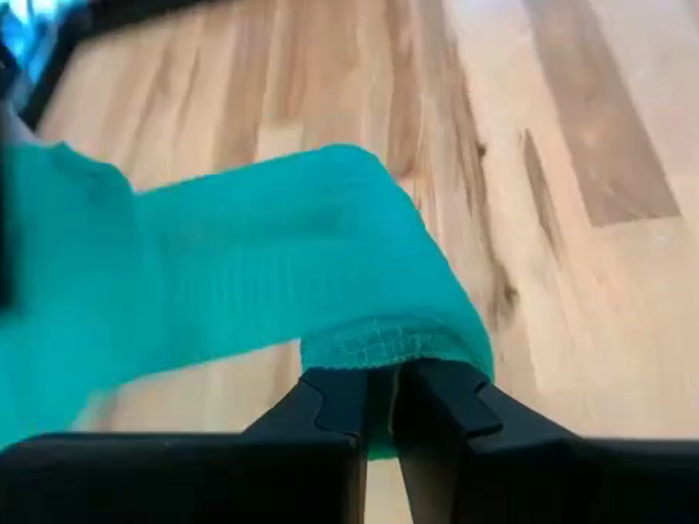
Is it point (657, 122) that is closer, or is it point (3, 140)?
point (3, 140)

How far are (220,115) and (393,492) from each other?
1.144 feet

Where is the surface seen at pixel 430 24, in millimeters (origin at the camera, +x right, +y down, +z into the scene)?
(70, -208, 415)

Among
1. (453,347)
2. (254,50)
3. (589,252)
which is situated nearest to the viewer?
(453,347)

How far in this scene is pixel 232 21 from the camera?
516 millimetres

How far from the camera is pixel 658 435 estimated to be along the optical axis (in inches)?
8.52

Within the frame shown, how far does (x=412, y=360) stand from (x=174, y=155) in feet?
1.292

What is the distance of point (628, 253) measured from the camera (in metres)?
0.262

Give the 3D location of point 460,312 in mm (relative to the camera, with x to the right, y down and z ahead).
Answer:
(21, 10, 92)

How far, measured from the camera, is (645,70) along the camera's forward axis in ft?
1.053

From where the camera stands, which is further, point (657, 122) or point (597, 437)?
point (657, 122)

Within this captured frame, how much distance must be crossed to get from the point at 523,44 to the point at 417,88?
0.280 feet

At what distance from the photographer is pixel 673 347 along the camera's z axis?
23.4cm

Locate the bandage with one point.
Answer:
[220,284]

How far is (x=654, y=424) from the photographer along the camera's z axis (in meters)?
0.219

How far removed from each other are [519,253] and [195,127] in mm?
311

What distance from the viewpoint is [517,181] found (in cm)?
30.6

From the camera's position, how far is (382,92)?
386 millimetres
